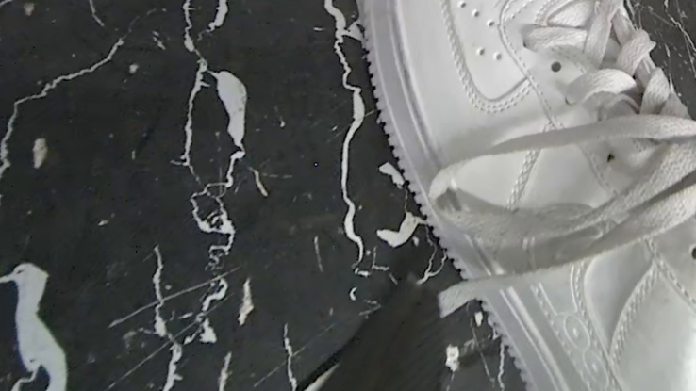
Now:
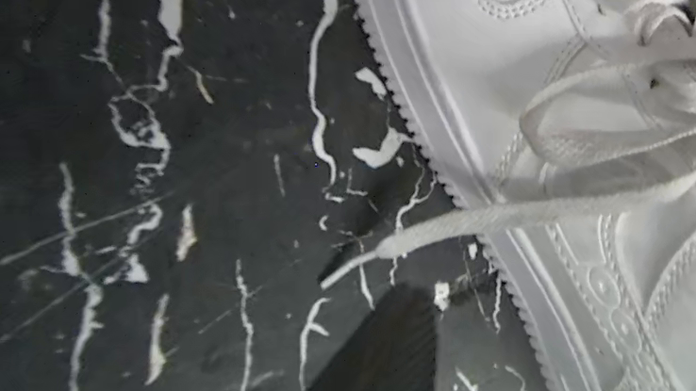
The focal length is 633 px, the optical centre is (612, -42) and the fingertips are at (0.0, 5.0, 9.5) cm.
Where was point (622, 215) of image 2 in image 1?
[588, 268]
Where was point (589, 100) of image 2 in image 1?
[560, 176]
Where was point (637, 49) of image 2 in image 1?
[595, 130]
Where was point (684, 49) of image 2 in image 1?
[631, 127]
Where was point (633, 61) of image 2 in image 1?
[592, 141]
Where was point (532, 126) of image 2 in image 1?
[516, 202]
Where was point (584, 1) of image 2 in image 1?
[554, 94]
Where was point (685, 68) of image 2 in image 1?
[633, 143]
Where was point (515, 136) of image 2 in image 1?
[504, 212]
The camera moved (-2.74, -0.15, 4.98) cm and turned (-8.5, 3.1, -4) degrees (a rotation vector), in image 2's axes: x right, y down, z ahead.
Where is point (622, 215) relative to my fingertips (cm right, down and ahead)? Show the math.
Match in image 1: (588, 268)
Lens distortion: small
With the camera's turn undone = (588, 268) rotated by (8.5, -3.1, 4) degrees = (539, 156)
Parallax in x = 539 - 622 = -83 px
Pixels from centre = 539 - 612 = -73 px
Depth = (focal length * move right - pixels from centre * move ahead) / parallax = (633 * (-2.74) - (-73) * 4.98) / (-83) = (-1734.42 - (-363.54)) / (-83) = -1370.88 / (-83) = 16.5 cm
Right of the camera ~ 0.3 cm
Down from the camera ~ 6.3 cm
Offset = (right, down, depth) - fingertips = (0.3, 6.3, 16.5) - (0.0, 5.0, 9.5) = (0.3, 1.3, 7.0) cm
Between the fingers? no
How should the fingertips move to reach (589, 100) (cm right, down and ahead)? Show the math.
Match in image 1: (560, 176)
Lens distortion: small
With the camera's turn undone = (560, 176) rotated by (8.5, -3.1, 4) degrees = (517, 71)
Parallax in x = 517 - 589 = -72 px
Pixels from centre = 517 - 612 = -95 px
Depth = (focal length * move right - pixels from centre * move ahead) / parallax = (633 * (-2.74) - (-95) * 4.98) / (-72) = (-1734.42 - (-473.1)) / (-72) = -1261.32 / (-72) = 17.5 cm
Right of the camera ~ -0.6 cm
Down from the camera ~ 3.7 cm
Offset = (right, down, depth) - fingertips = (-0.6, 3.7, 17.5) - (0.0, 5.0, 9.5) = (-0.6, -1.3, 8.0) cm
Between the fingers? no
